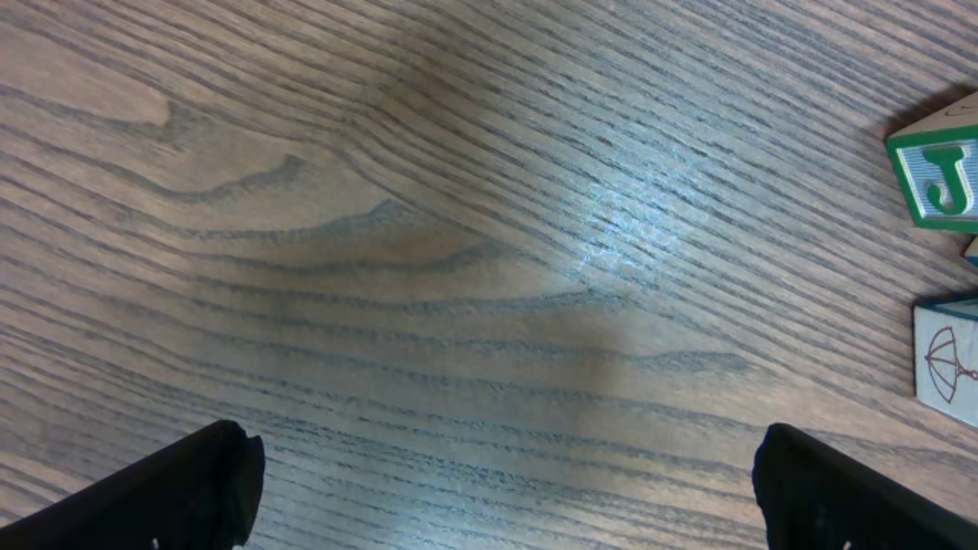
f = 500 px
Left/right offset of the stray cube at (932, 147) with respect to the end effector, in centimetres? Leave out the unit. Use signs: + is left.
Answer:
-11.4
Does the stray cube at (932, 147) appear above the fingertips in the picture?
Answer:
yes
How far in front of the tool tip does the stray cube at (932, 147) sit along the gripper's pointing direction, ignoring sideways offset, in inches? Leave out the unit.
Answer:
2.3
